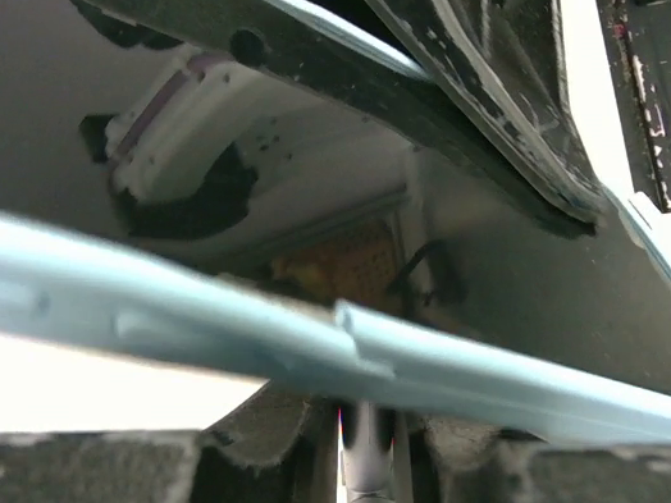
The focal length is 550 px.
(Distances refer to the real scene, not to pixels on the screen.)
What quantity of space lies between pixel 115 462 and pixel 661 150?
501 mm

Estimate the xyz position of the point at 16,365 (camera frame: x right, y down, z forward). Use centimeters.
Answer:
(-34.6, 12.4, 62.2)

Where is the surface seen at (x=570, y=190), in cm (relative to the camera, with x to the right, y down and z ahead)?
(4.5, -1.2, 10.2)

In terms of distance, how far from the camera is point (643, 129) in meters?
0.45

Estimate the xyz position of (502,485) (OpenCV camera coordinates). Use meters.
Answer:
(0.011, 0.016, 0.036)

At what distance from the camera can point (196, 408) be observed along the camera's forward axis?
1.703 ft

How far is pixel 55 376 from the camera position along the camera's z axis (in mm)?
596

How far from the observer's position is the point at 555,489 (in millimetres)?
31

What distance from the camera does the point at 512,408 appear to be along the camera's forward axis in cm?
6.9

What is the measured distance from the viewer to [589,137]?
466 millimetres

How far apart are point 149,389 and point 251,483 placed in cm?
54.4

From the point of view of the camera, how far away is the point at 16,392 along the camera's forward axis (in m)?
0.61

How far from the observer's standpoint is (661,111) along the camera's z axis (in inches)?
17.56

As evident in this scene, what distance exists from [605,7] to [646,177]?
17.8cm

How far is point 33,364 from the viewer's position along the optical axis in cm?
61.3
